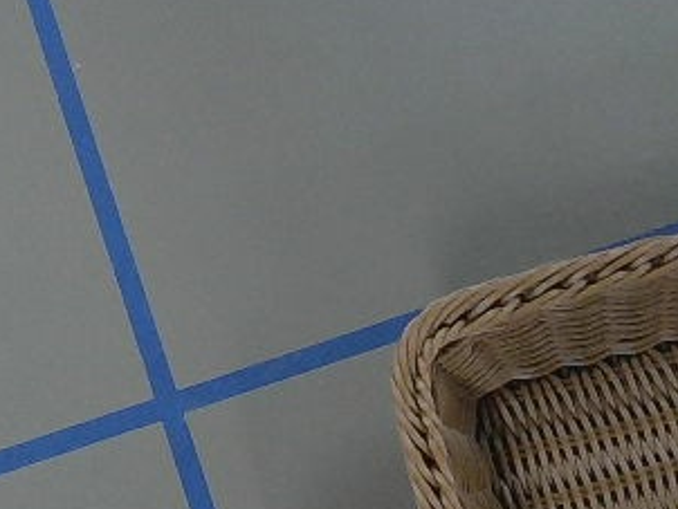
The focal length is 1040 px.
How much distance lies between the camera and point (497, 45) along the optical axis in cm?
48.1

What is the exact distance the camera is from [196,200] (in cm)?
45.9

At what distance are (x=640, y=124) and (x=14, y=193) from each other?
278mm

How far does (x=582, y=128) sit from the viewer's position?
47.4 cm

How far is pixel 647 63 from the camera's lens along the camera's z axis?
483 millimetres

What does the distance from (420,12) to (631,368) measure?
18.2 centimetres

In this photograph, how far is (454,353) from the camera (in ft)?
1.27

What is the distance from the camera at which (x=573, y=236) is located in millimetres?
463

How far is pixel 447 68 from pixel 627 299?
13.9cm

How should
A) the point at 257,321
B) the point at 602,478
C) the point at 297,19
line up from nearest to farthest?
1. the point at 602,478
2. the point at 257,321
3. the point at 297,19

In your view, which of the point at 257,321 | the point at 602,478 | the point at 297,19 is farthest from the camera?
the point at 297,19

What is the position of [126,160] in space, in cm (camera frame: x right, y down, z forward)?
(-9.5, -4.2, 46.2)

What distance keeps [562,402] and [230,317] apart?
0.14 meters

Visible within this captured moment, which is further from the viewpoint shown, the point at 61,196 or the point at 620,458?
the point at 61,196

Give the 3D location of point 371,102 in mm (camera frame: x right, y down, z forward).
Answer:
(14, -68, 473)

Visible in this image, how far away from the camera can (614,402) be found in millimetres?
430

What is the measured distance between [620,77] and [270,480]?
0.23 m

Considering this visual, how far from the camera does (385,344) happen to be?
44.9cm

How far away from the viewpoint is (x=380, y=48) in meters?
0.48

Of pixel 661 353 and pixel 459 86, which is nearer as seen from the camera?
pixel 661 353

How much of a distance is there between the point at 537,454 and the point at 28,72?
10.94 inches

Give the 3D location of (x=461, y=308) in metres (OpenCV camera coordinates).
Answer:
(0.044, 0.020, 0.381)

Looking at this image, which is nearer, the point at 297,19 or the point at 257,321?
the point at 257,321
